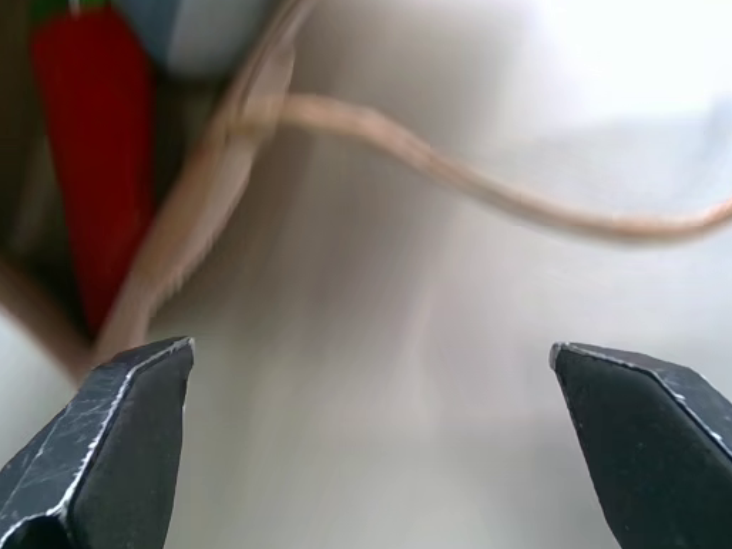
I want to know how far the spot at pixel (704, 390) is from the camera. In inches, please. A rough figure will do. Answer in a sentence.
From where the picture was taken, the spot at pixel (704, 390) is about 3 in away.
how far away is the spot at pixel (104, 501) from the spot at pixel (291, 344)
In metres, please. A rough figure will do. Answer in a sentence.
Measured in 3D, the distance from the spot at pixel (291, 344) to the spot at pixel (104, 501) is 0.09 m.
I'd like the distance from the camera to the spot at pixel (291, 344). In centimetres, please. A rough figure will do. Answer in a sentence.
From where the picture was taken, the spot at pixel (291, 344) is about 15 cm away.
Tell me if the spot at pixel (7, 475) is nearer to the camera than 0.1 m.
Yes.
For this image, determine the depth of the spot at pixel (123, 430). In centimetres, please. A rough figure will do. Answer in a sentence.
The spot at pixel (123, 430) sits 6 cm from the camera.
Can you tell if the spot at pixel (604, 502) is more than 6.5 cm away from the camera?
Yes.
